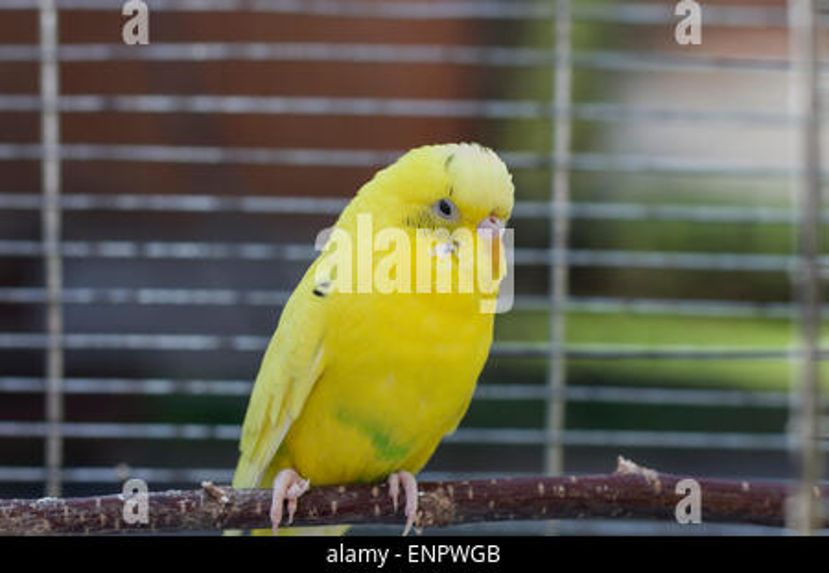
- Would a ruler show the yellow budgie as wider than 3 cm?
- Yes.
